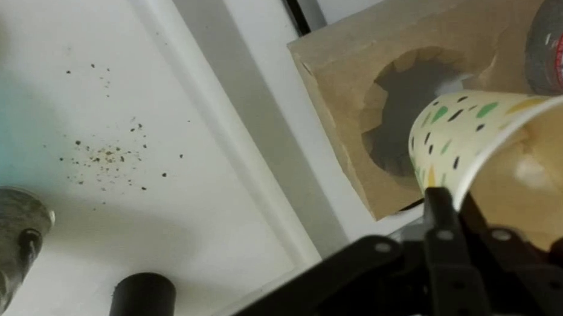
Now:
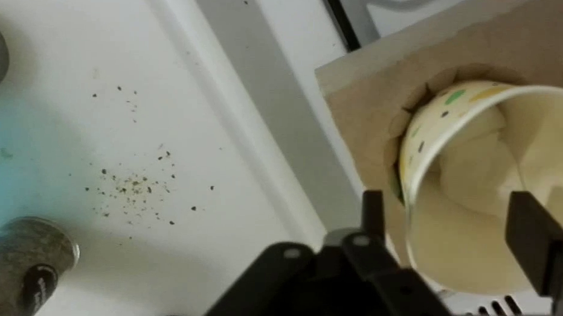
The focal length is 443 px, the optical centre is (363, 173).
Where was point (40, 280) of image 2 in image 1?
[31, 242]
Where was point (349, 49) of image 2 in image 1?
[301, 30]
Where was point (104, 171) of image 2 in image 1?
[78, 142]
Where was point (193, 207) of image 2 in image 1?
[164, 174]
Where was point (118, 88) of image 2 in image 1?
[92, 65]
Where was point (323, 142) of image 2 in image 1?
[276, 113]
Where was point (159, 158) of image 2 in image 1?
[132, 130]
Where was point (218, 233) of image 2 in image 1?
[187, 196]
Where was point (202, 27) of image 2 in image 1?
[170, 11]
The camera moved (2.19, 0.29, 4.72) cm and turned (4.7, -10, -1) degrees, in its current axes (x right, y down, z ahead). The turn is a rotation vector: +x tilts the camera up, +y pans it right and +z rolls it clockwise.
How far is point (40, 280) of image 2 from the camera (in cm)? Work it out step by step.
In image 1: (31, 242)
Lens distortion: small
Without the rotation = (31, 242) rotated by (-4.7, 10, 1) degrees = (134, 266)
Parallax in x = 134 - 40 = 94 px
Pixels from centre = 134 - 363 = -229 px
Depth = (focal length × move right - pixels from centre × move ahead) / parallax = (443 × 2.19 - (-229) × 4.72) / 94 = (970.17 - (-1080.88)) / 94 = 2051.05 / 94 = 21.8 cm
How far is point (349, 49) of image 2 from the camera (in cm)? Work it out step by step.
In image 1: (301, 30)
Lens distortion: small
Without the rotation = (301, 30) rotated by (-4.7, 10, 1) degrees = (381, 70)
Parallax in x = 381 - 349 = 32 px
Pixels from centre = 381 - 363 = 18 px
Depth = (focal length × move right - pixels from centre × move ahead) / parallax = (443 × 2.19 - 18 × 4.72) / 32 = (970.17 - 84.96) / 32 = 885.21 / 32 = 27.7 cm
